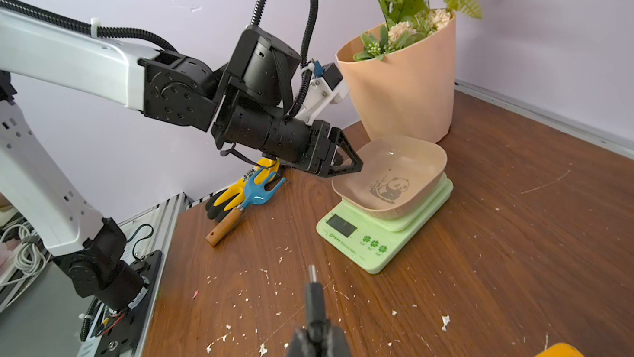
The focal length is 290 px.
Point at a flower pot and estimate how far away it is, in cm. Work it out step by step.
Location: (402, 87)
Edge pixels: (352, 99), (454, 77)
Span in pixels = √((454 − 352)² + (99 − 77)²) = 104 px
Physical span ≈ 16.4 cm
Depth = focal length × physical span ÷ span in pixels = 290 × 16.4 ÷ 104 = 45.7 cm
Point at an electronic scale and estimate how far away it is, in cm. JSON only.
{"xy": [368, 238], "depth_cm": 39.3}
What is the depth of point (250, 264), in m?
0.47
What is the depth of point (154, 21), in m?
0.56
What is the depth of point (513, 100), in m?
0.53
